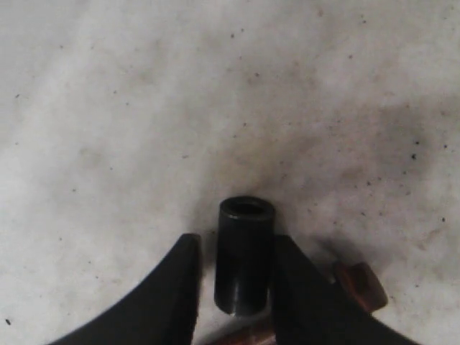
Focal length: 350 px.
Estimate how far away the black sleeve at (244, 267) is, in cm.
11.1
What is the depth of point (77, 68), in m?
0.115
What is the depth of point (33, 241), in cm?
13.3
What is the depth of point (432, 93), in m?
0.106
